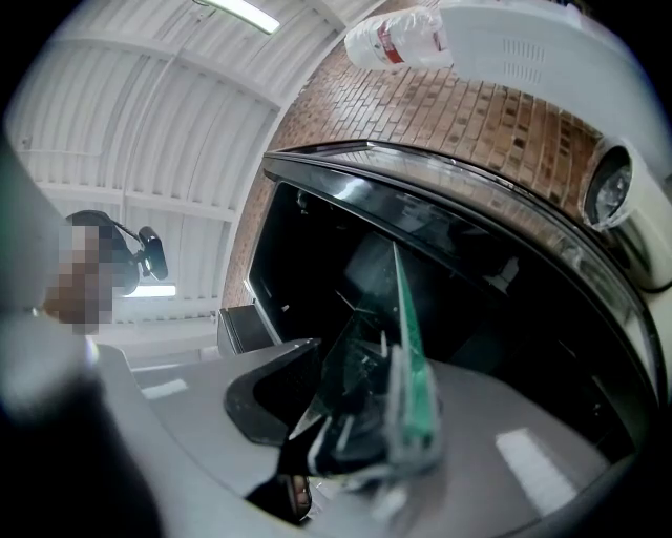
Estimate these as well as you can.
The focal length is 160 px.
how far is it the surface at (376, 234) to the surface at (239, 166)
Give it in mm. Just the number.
2061
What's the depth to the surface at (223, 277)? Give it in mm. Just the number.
1923
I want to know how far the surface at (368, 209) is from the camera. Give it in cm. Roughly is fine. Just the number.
17
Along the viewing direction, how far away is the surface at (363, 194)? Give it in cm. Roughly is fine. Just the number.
16
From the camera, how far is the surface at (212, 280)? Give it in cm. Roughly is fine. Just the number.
215
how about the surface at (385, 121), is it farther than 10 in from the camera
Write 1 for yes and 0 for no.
1
